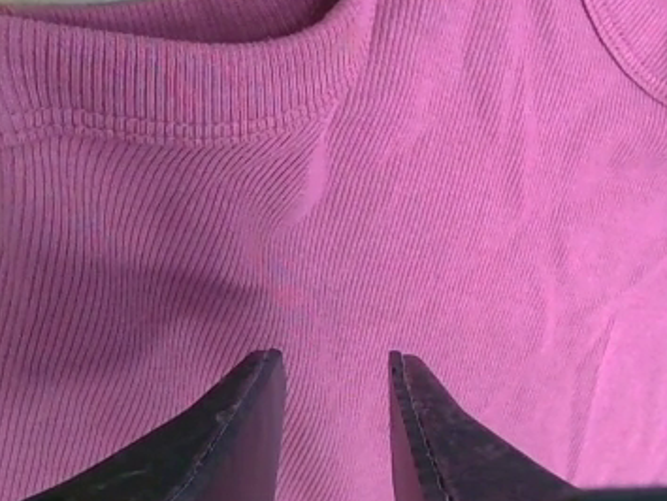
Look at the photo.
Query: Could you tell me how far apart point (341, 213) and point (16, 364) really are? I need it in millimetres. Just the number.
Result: 79
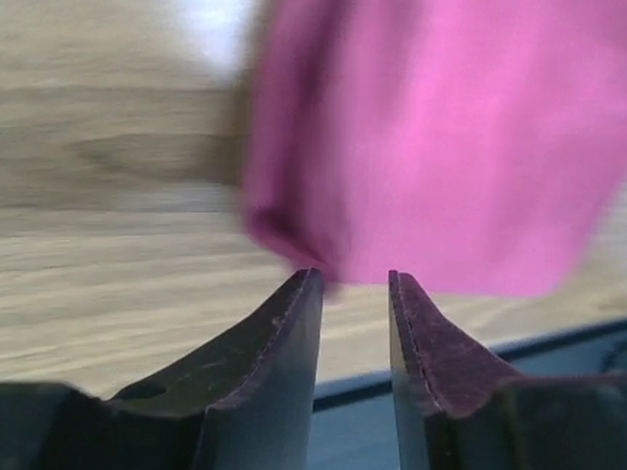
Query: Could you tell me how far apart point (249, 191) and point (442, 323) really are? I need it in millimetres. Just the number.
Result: 96
